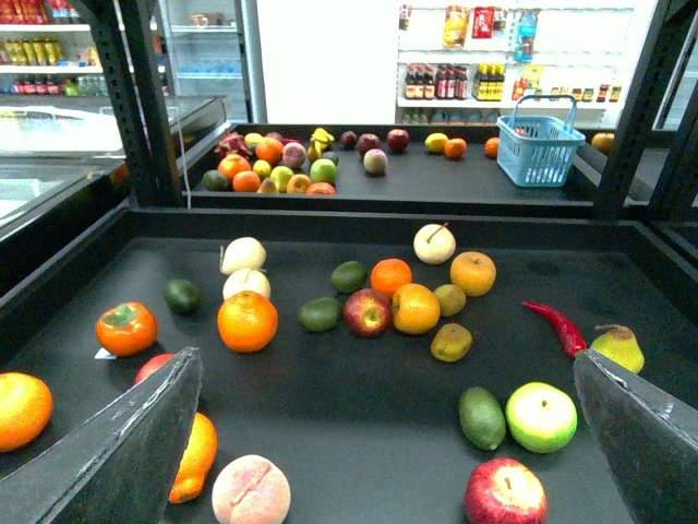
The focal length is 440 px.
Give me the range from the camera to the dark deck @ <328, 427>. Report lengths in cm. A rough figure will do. Close to 59 centimeters.
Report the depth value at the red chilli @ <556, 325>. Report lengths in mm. Roughly 747 millimeters from the viewpoint.
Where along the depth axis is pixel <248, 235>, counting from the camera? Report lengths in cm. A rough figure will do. Somewhere near 105 centimeters.
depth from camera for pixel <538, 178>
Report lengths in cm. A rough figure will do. It's roughly 135 centimeters from the lens.
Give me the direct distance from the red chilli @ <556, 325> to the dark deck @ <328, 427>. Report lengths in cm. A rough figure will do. I get 43 centimeters.
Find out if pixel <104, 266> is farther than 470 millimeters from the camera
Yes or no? Yes.
